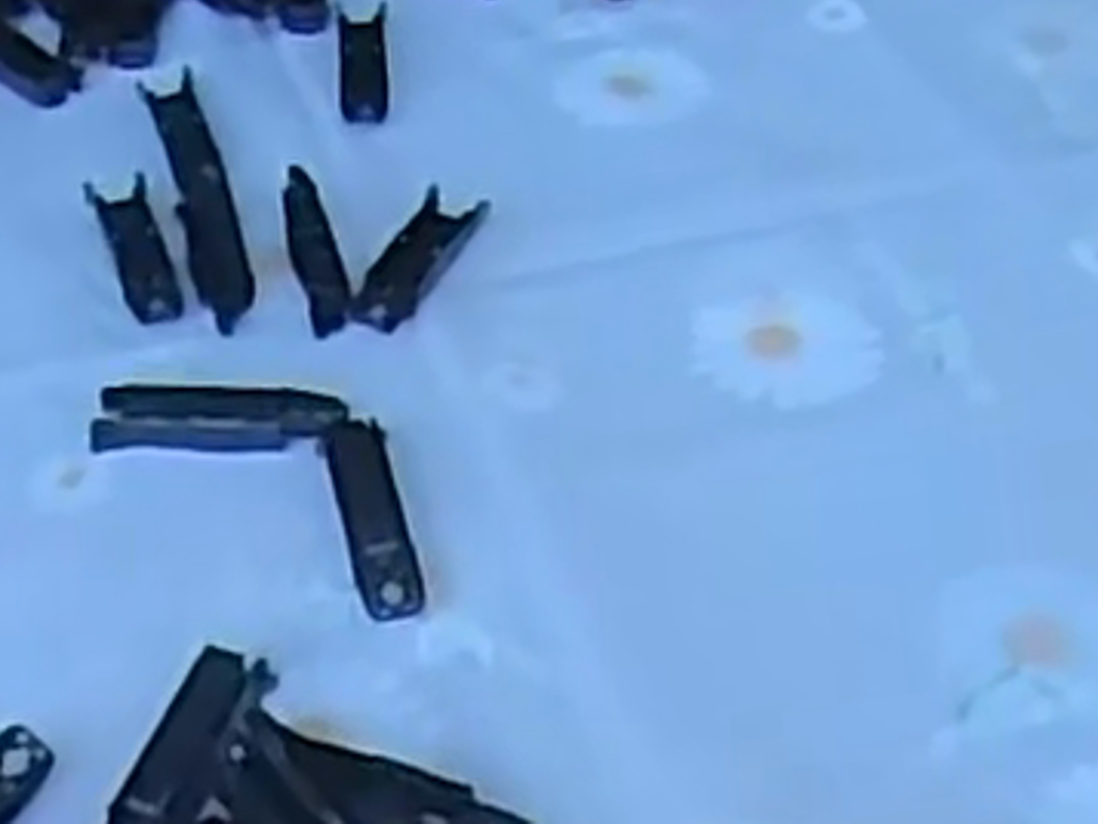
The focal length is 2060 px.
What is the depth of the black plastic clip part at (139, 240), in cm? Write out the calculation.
Endpoints: (87, 184), (177, 317)
True size ≈ 4.7 cm
Size in the image = √((177 − 87)² + (317 − 184)²) = 161 px
Distance from the camera = focal length × true size / size in the image = 2060 × 4.7 / 161 = 60.1 cm
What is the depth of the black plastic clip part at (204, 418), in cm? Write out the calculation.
Endpoints: (95, 418), (348, 418)
True size ≈ 6.6 cm
Size in the image = 348 − 95 = 253 px
Distance from the camera = focal length × true size / size in the image = 2060 × 6.6 / 253 = 53.7 cm
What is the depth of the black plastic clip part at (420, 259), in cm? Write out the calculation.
Endpoints: (480, 202), (384, 331)
True size ≈ 4.5 cm
Size in the image = √((480 − 384)² + (331 − 202)²) = 161 px
Distance from the camera = focal length × true size / size in the image = 2060 × 4.5 / 161 = 57.6 cm
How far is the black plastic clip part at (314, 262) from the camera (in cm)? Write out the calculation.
Endpoints: (287, 170), (340, 330)
True size ≈ 4.8 cm
Size in the image = √((340 − 287)² + (330 − 170)²) = 169 px
Distance from the camera = focal length × true size / size in the image = 2060 × 4.8 / 169 = 58.5 cm
